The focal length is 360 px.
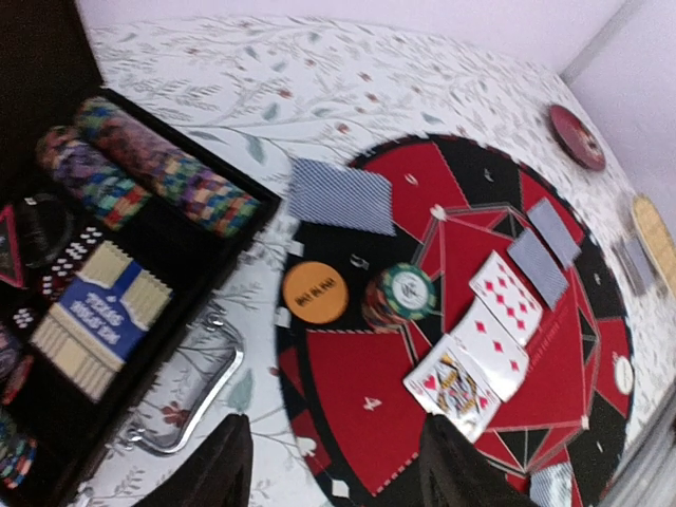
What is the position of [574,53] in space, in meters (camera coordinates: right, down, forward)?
(0.576, -0.472, 0.649)

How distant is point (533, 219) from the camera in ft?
1.29

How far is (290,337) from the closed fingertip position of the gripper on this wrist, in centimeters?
16.3

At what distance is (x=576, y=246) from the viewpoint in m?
0.41

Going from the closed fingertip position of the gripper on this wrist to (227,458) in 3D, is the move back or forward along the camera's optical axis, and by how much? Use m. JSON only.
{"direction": "back", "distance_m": 0.020}

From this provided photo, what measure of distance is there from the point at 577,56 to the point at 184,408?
1.00 m

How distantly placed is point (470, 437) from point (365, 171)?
26.0cm

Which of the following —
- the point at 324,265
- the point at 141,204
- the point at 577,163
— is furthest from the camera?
the point at 577,163

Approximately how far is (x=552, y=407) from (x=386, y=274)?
0.784 feet

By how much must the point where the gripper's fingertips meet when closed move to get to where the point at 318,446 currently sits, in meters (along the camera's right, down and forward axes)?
(-0.012, 0.085, 0.131)

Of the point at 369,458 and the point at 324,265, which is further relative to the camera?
the point at 324,265

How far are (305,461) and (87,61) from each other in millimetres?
365

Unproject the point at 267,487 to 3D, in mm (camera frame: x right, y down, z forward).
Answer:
(-46, 161, 204)

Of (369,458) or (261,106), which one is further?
(261,106)

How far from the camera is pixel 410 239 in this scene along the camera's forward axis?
1.061ft

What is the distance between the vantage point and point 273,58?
38.1 cm

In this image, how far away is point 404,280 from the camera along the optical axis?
0.25 meters

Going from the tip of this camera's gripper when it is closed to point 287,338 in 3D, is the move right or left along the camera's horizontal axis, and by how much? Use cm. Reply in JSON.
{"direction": "left", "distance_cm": 3.5}

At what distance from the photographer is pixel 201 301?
0.701ft

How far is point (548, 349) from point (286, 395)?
0.891ft

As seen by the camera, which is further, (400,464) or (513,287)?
(513,287)

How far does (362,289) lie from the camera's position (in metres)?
0.29

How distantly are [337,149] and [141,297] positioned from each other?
0.751 ft

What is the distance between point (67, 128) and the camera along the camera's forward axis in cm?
22.4

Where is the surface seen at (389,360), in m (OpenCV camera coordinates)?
(0.042, 0.087, 0.268)

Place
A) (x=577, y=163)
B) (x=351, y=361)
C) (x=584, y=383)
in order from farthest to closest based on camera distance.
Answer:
(x=577, y=163)
(x=584, y=383)
(x=351, y=361)

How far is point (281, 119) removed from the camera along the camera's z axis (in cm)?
34.2
